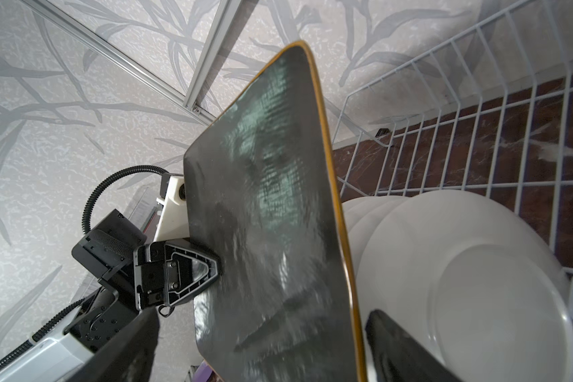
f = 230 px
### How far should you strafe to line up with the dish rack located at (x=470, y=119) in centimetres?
33.2 to the right

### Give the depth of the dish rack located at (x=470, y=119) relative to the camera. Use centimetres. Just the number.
35.2

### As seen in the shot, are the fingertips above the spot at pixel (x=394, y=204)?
no

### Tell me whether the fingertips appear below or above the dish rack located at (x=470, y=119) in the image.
below

